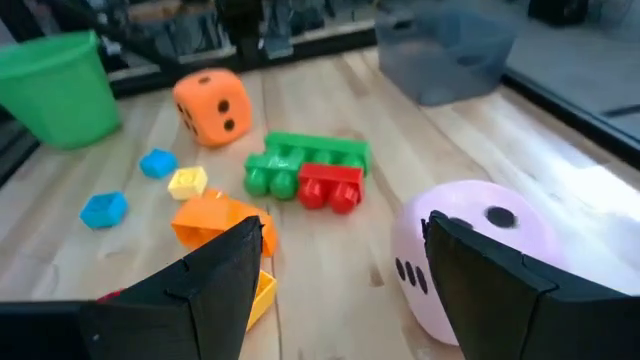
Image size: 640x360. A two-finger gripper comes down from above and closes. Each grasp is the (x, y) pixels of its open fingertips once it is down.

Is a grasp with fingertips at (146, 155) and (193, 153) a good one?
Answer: No

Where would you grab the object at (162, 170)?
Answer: [[134, 170], [185, 167]]

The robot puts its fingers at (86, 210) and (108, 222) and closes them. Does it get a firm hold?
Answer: No

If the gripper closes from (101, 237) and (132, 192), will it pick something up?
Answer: Yes

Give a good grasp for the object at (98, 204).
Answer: [[77, 221], [139, 207]]

